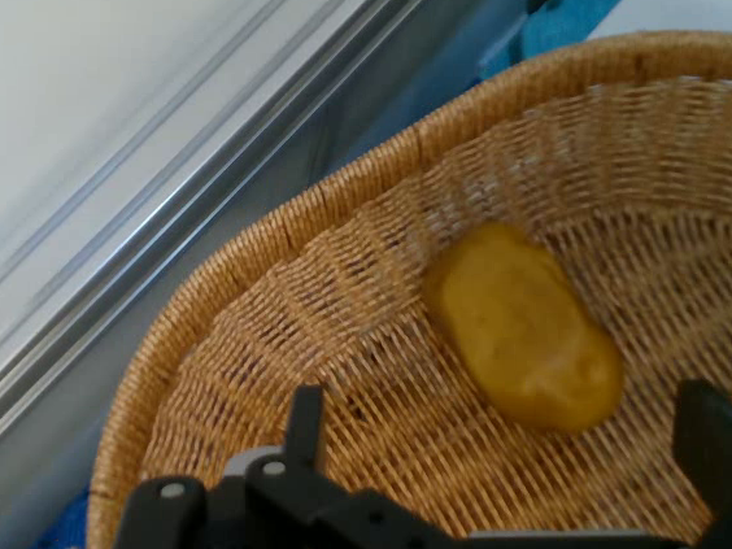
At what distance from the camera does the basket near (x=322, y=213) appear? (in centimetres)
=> 31.8 cm
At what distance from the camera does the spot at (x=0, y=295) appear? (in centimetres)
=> 43.1 cm
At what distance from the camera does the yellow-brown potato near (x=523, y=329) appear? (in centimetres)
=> 31.3 cm
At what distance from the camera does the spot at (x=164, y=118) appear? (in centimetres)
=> 45.8 cm
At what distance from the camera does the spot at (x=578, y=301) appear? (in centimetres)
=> 31.6 cm
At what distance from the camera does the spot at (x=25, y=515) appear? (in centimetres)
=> 52.6 cm
